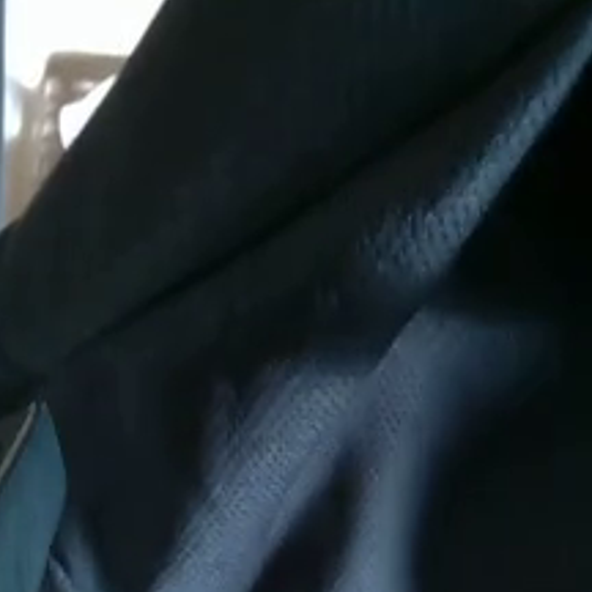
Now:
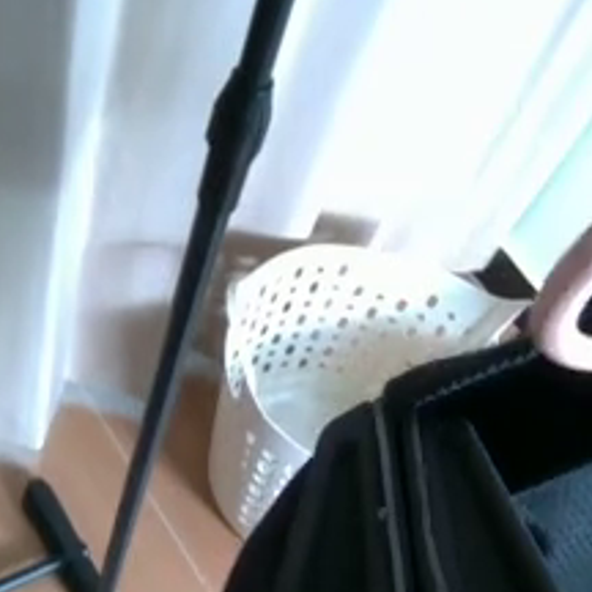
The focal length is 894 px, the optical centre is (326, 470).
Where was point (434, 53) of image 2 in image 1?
out of view
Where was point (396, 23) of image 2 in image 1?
out of view
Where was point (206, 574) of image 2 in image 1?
hidden
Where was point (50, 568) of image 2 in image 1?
out of view
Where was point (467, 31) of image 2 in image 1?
out of view
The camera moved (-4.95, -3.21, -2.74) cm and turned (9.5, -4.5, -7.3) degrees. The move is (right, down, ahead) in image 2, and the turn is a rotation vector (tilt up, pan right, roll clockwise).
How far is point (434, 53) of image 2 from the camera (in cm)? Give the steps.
In image 1: out of view, so can't triangulate
Estimated depth ≈ 105.4 cm
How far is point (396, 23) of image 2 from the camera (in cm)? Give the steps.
In image 1: out of view, so can't triangulate
Estimated depth ≈ 95.3 cm
